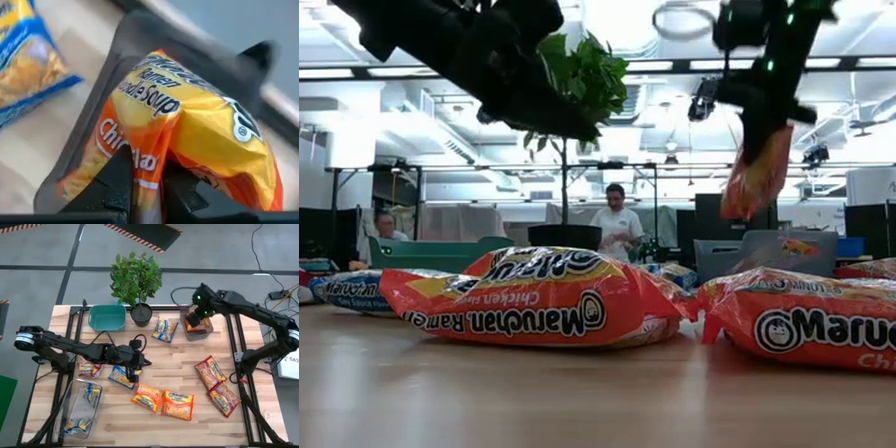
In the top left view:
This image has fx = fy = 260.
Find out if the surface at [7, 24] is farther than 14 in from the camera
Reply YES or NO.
NO
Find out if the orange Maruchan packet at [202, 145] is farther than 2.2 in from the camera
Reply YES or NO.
YES
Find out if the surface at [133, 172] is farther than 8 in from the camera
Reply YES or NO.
NO
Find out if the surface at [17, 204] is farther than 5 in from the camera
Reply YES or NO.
YES
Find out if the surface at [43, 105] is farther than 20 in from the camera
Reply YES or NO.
NO
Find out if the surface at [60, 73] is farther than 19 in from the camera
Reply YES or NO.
NO
